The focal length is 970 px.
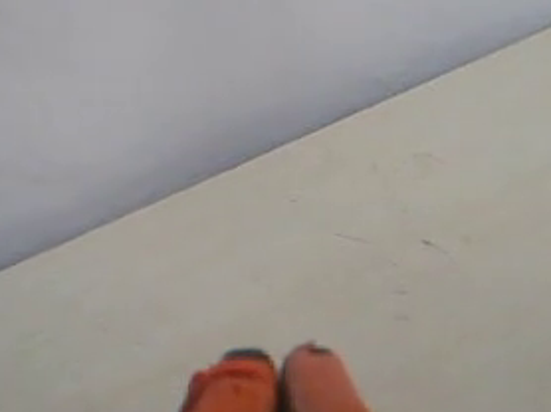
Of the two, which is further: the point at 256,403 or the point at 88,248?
the point at 88,248

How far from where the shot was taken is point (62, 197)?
73.4 cm

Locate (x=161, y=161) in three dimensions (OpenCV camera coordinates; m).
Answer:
(-0.091, -0.035, 0.771)

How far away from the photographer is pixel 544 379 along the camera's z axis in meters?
0.566

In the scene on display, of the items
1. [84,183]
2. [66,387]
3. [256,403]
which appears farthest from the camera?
[84,183]

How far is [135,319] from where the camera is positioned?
2.107 ft

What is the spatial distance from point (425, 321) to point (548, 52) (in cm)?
38.7

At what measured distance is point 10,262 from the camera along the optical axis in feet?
2.408

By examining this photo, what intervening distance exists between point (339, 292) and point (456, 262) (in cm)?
8.3

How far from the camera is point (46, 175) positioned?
0.717 metres

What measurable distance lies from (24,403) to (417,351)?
238 millimetres

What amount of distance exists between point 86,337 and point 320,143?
272 millimetres

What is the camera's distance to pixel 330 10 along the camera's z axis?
79.4 centimetres

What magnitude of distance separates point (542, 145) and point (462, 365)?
0.836ft

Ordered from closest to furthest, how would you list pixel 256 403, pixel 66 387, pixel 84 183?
1. pixel 256 403
2. pixel 66 387
3. pixel 84 183

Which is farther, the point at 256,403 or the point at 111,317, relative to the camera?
the point at 111,317

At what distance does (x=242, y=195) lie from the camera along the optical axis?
752 millimetres

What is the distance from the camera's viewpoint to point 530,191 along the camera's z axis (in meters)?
0.722

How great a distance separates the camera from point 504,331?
602 millimetres

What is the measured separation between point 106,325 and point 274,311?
0.110 meters

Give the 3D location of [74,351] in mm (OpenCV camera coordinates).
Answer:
(-127, 92, 621)

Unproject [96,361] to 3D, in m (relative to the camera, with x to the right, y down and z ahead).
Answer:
(-0.112, 0.097, 0.614)
